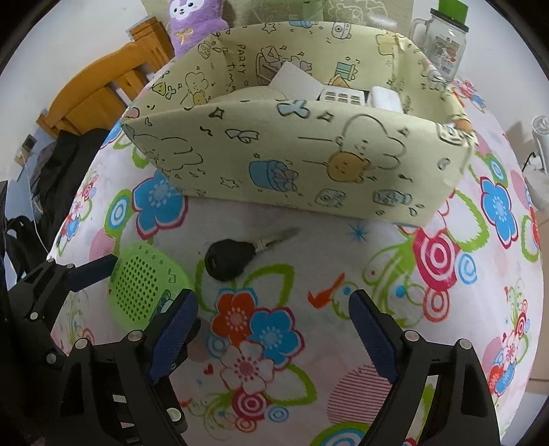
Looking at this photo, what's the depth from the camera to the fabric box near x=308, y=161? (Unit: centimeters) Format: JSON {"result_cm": 9.6}
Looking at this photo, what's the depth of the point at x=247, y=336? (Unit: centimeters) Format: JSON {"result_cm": 13.8}
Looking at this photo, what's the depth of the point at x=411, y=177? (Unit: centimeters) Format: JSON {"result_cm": 8.4}
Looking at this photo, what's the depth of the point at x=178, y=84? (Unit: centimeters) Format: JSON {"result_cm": 12.1}
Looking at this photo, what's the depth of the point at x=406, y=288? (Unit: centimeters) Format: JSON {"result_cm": 13.0}
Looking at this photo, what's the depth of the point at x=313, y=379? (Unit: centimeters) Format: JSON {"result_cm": 12.0}
